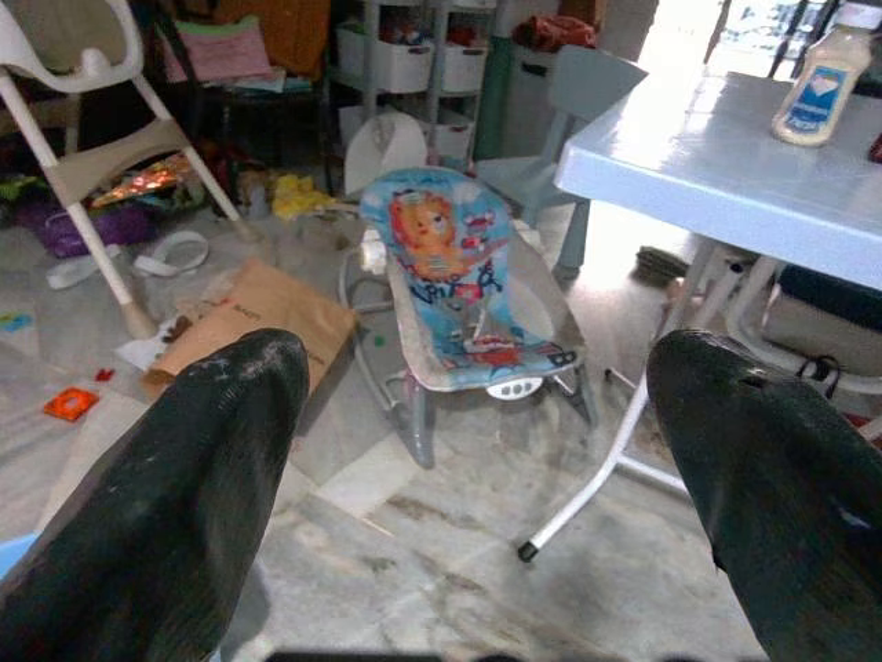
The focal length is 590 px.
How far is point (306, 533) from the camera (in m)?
0.981
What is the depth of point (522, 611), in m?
0.937
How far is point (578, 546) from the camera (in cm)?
104.3
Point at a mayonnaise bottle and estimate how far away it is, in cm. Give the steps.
Position in the image: (806, 117)
Edges: (806, 59), (853, 85)
Size in the image = √((853 - 806)² + (85 - 59)²) = 54 px
Real size ≈ 5.6 cm
Distance from the camera = focal length × real size / size in the image = 590 × 5.6 / 54 = 61.2 cm
